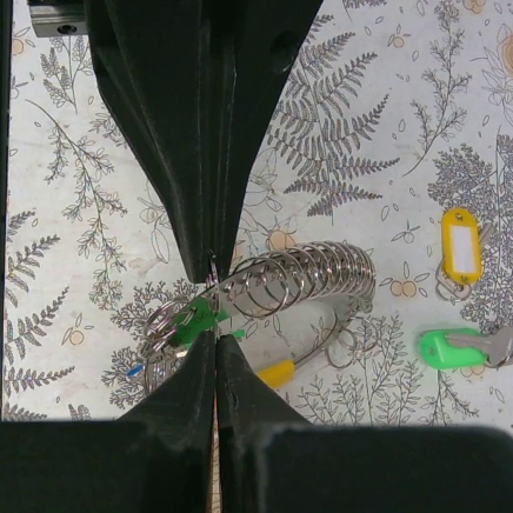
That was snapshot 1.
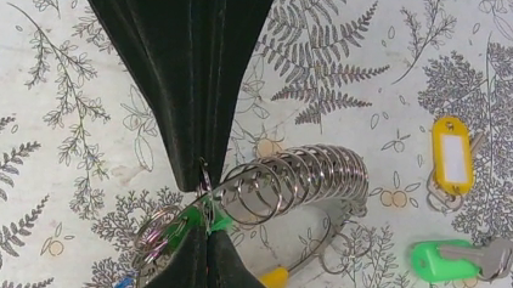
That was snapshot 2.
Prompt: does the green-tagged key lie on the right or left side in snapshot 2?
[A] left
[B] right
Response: [B] right

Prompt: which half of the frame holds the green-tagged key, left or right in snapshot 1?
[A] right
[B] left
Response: [A] right

